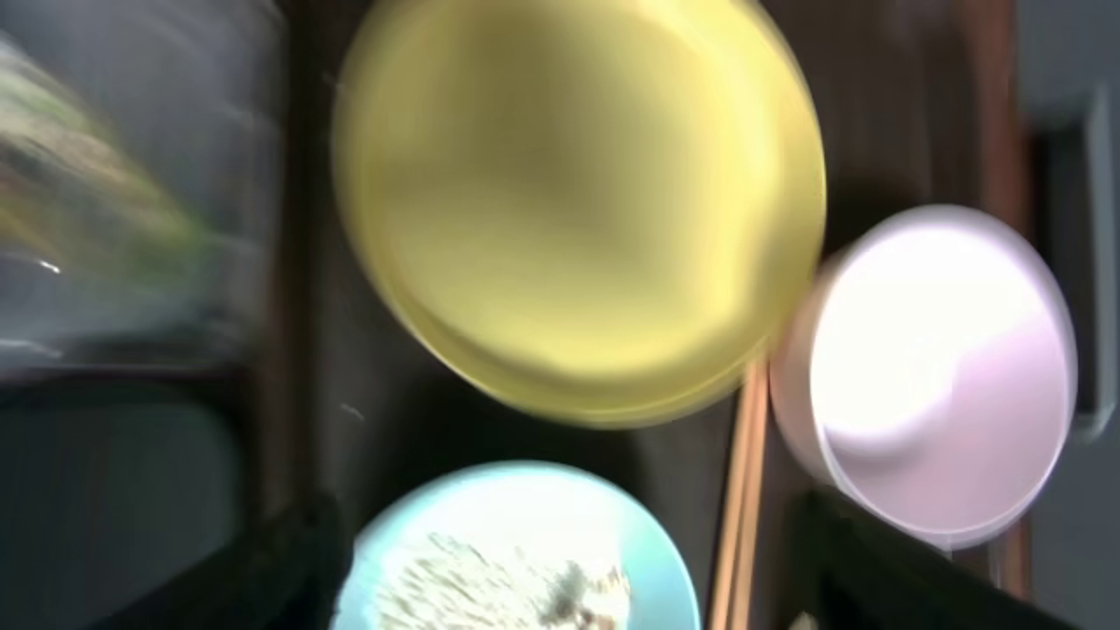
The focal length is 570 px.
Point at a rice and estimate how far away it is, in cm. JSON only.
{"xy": [457, 585], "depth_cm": 21.0}
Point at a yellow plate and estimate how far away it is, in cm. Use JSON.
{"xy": [581, 160], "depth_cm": 22.8}
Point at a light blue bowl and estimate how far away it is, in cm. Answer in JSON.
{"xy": [511, 497], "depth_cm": 21.5}
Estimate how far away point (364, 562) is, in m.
0.191
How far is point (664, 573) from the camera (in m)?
0.209
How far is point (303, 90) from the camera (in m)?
0.206
